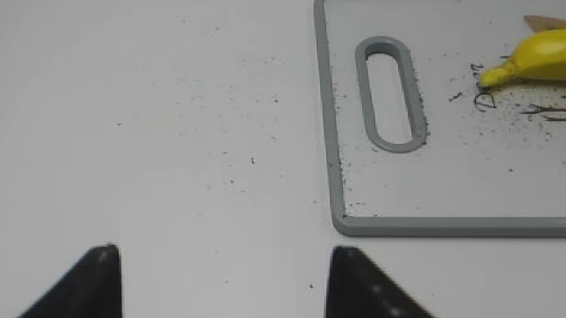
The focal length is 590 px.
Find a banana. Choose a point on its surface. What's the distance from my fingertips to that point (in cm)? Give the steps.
Where the fingertips would meet: at (224, 293), depth: about 12.0 cm
Banana: at (558, 55), depth: about 40.0 cm
Ahead = object depth - fingertip depth = 40.0 - 12.0 = 28.0 cm
Right of the fingertips: about 23.0 cm
Down from the fingertips: about -8.5 cm
Distance = sqrt(ahead^2 + right^2 + down^2) = sqrt(28.0^2 + 23.0^2 + (-8.5)^2) = 37.2 cm
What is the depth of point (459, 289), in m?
0.341
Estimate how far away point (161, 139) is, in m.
0.430
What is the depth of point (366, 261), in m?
0.111
